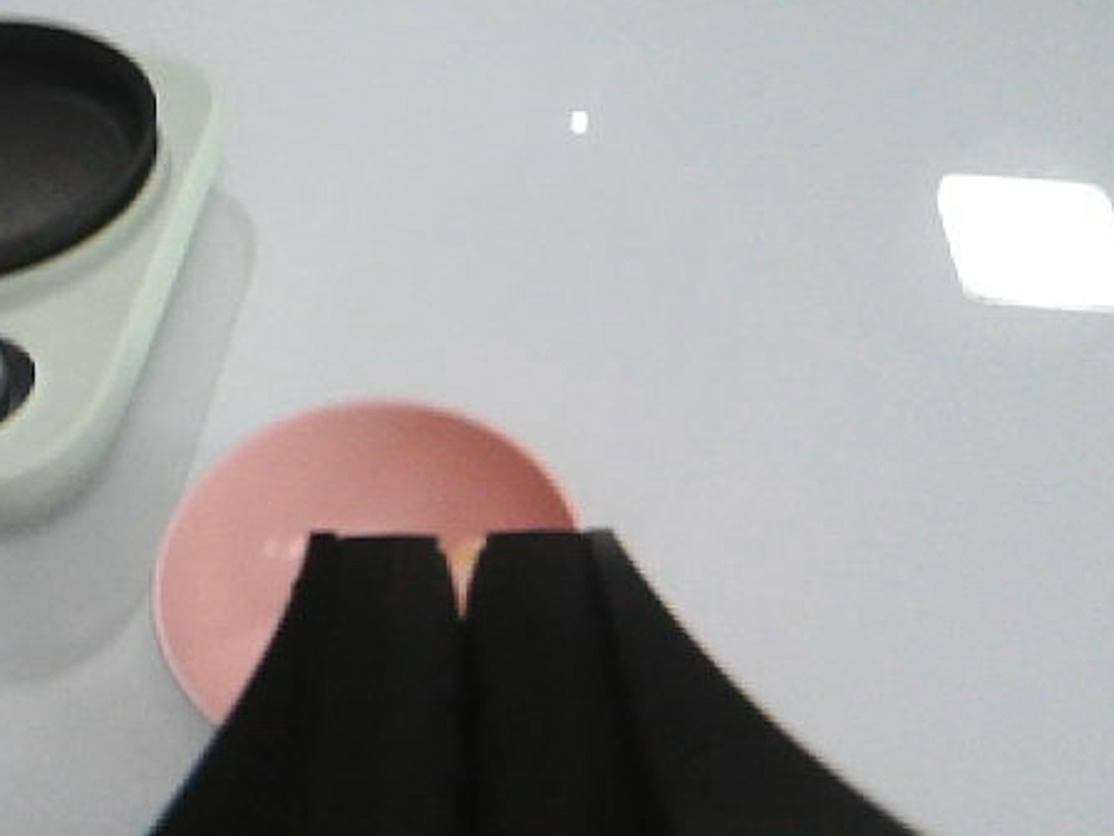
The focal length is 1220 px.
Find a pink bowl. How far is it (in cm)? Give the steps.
Location: (365, 465)
Edge pixels: (156, 621), (498, 435)
Size in pixels = √((498 − 156)² + (621 − 435)²) = 389 px
Actual size ≈ 12.7 cm
Depth = focal length × actual size ÷ size in pixels = 1220 × 12.7 ÷ 389 = 39.8 cm
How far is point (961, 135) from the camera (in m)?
0.629
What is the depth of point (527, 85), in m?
0.659
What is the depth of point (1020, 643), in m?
0.427
